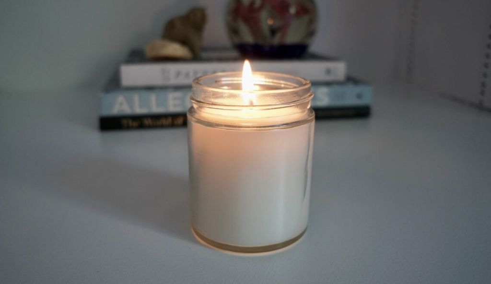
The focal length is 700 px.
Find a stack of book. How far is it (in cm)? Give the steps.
Position in the image: (174, 88)
Edge pixels: (101, 94), (368, 84)
Apparent span = √((368 − 101)² + (94 − 84)²) = 267 px
Physical span ≈ 24.0 cm
Distance from the camera = focal length × physical span ÷ apparent span = 700 × 24.0 ÷ 267 = 62.9 cm
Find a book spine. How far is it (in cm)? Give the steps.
Position in the image: (182, 99)
Edge pixels: (101, 103), (372, 95)
Apparent span = √((372 − 101)² + (103 − 95)²) = 271 px
Physical span ≈ 23.8 cm
Distance from the camera = focal length × physical span ÷ apparent span = 700 × 23.8 ÷ 271 = 61.5 cm
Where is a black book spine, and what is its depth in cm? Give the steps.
Position in the image: (183, 118)
Edge pixels: (100, 124), (369, 112)
Apparent span = √((369 − 100)² + (124 − 112)²) = 269 px
Physical span ≈ 23.8 cm
Distance from the camera = focal length × physical span ÷ apparent span = 700 × 23.8 ÷ 269 = 61.9 cm
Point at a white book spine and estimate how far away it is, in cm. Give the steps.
Position in the image: (205, 68)
Edge pixels: (121, 74), (345, 68)
Apparent span = √((345 − 121)² + (74 − 68)²) = 224 px
Physical span ≈ 20.2 cm
Distance from the camera = focal length × physical span ÷ apparent span = 700 × 20.2 ÷ 224 = 63.1 cm
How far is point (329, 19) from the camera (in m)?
0.80
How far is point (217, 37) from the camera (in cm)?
78.7
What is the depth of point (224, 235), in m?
0.41
